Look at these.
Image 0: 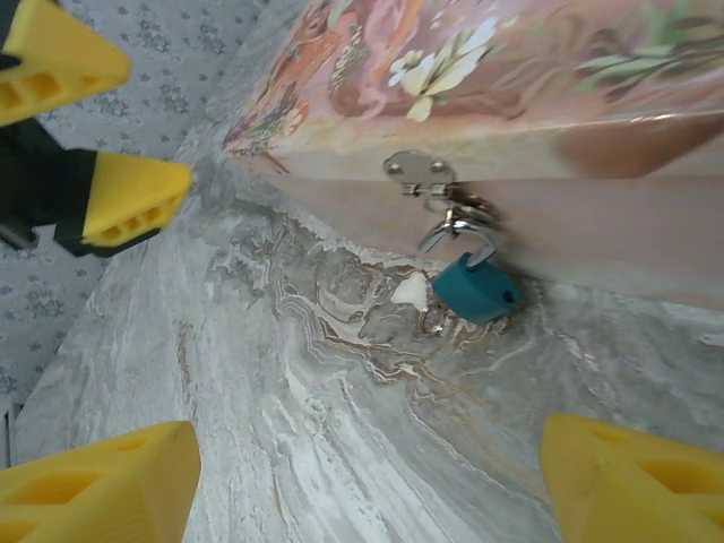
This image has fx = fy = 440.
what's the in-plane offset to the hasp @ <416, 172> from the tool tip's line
0.014 m right, 0.045 m up
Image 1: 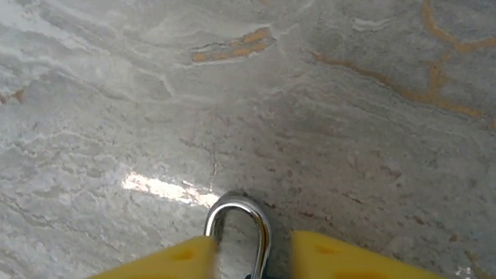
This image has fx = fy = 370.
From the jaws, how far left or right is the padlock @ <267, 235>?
0.004 m right
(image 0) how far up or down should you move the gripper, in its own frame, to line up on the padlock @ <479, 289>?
0.004 m up
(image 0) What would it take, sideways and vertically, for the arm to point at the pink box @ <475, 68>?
0.026 m right, 0.071 m up
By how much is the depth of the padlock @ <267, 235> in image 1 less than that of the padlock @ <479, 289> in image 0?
0.044 m
